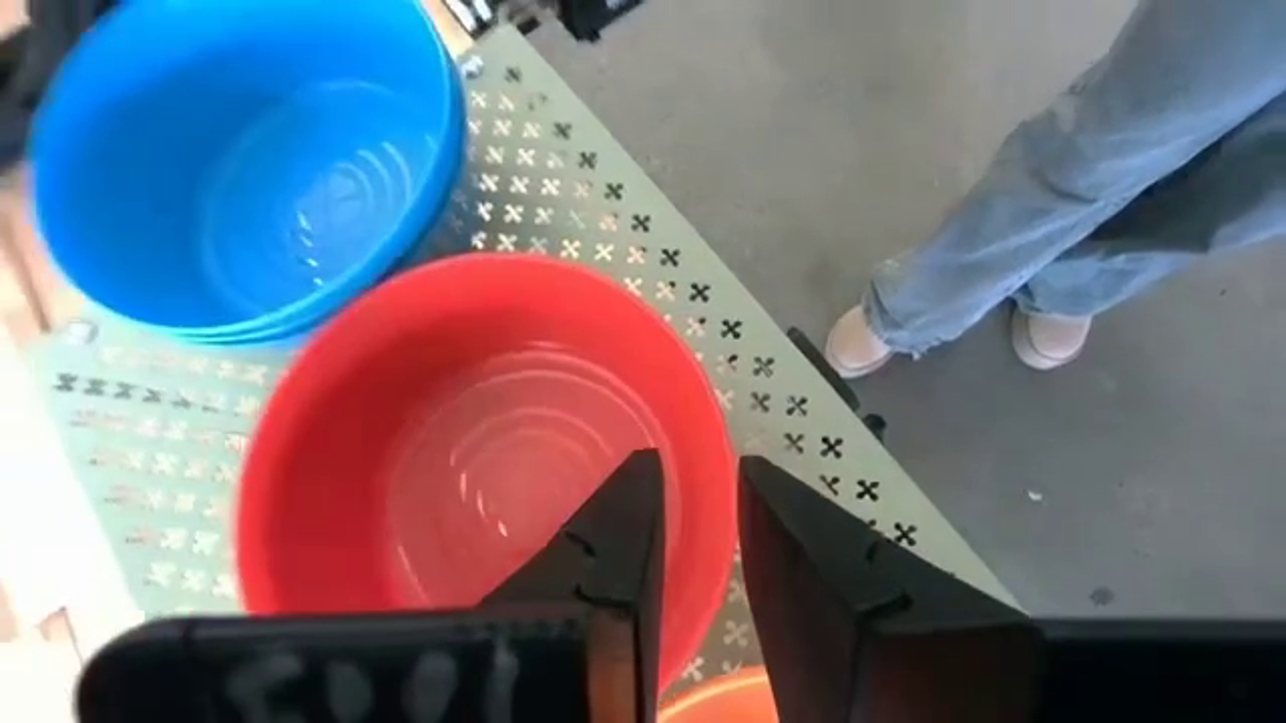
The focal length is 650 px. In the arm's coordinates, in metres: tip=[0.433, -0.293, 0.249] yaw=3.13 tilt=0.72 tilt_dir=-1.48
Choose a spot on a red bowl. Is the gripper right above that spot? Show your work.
Red bowl: pixel (473, 452)
Where the gripper would land: (710, 521)
Error right in the picture ~ -0.070 m
Error up in the picture ~ 0.025 m
Picture right, in the arm's axes = (cos(yaw), sin(yaw)) = (cos(3.13), sin(3.13)) = (-1.000, 0.012)
Picture up, in the arm's axes = (-sin(yaw), cos(yaw)) = (-0.012, -1.000)
Move = error right * picture right + error up * picture up = -0.070 * (-1.000, 0.012) + 0.025 * (-0.012, -1.000) = (0.070, -0.026) m
Goal = tip + move = (0.433, -0.293) + (0.070, -0.026) = (0.503, -0.319) m
Distance to move = sqrt(0.070**2 + (-0.026)**2) = 0.075 m
Lined up (within 0.02 m)? 0.075 >= 0.02, so no
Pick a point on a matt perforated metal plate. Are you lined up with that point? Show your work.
Matt perforated metal plate: pixel (601, 191)
Where the gripper would land: (710, 521)
Error right in the picture ~ -0.033 m
Error up in the picture ~ 0.117 m
Picture right, in the arm's axes = (cos(yaw), sin(yaw)) = (cos(3.13), sin(3.13)) = (-1.000, 0.012)
Picture up, in the arm's axes = (-sin(yaw), cos(yaw)) = (-0.012, -1.000)
Move = error right * picture right + error up * picture up = -0.033 * (-1.000, 0.012) + 0.117 * (-0.012, -1.000) = (0.032, -0.117) m
Goal = tip + move = (0.433, -0.293) + (0.032, -0.117) = (0.465, -0.410) m
Distance to move = sqrt(0.032**2 + (-0.117)**2) = 0.121 m
Lined up (within 0.02 m)? 0.121 >= 0.02, so no
